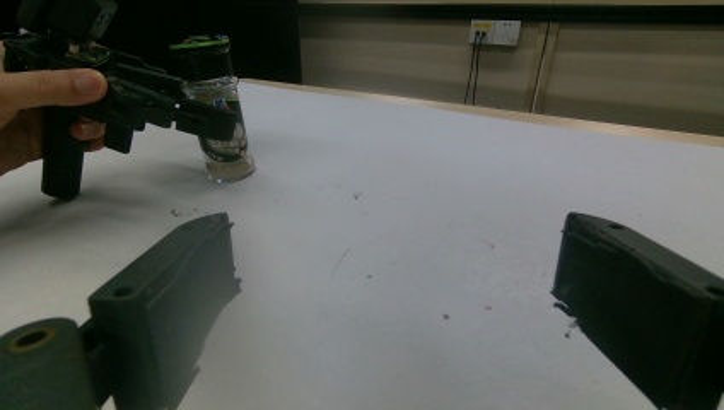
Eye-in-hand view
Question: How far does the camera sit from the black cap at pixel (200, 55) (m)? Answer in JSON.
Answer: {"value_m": 0.258}

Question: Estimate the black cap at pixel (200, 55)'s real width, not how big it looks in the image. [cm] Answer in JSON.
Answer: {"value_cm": 3.5}

